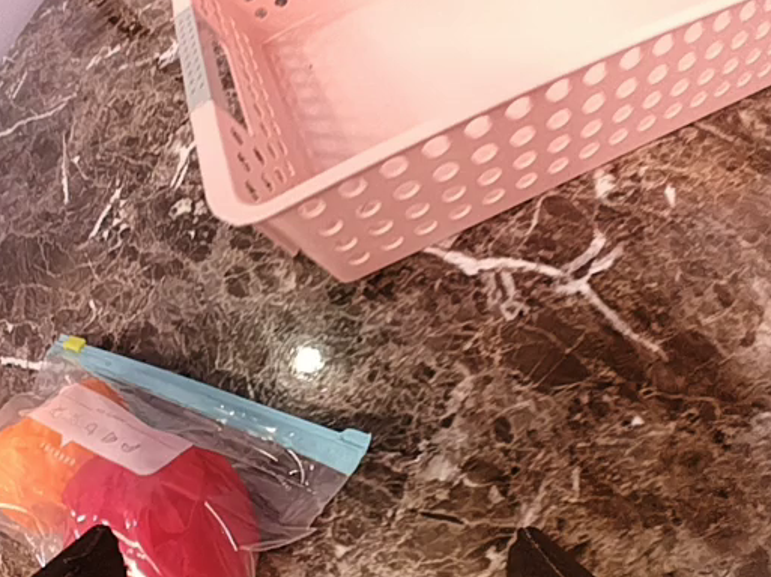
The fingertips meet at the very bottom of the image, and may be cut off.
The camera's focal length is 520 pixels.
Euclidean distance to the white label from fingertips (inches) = 5.1
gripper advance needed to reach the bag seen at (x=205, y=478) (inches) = 2.6
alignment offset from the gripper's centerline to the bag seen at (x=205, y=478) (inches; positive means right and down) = (-1.5, 1.7)
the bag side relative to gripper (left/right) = left
